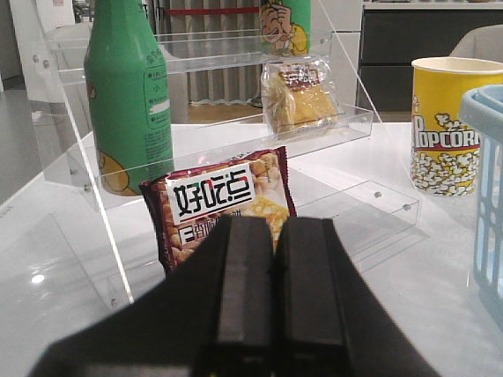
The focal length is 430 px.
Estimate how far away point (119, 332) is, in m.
0.07
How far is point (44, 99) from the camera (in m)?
0.47
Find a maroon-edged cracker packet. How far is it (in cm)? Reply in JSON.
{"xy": [227, 203], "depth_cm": 37.4}
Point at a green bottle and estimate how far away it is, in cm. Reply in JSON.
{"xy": [129, 90], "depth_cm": 34.9}
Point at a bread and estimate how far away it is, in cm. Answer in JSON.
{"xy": [299, 99], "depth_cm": 49.7}
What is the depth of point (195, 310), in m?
0.07
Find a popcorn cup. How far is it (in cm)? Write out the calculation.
Pixel: (451, 126)
Opposite edges: (459, 195), (461, 58)
Size in pixels = √((461 − 459)² + (195 − 58)²) = 137 px
Real size ≈ 19.1 cm
Depth = focal length × real size / size in pixels = 430 × 19.1 / 137 = 59.9 cm
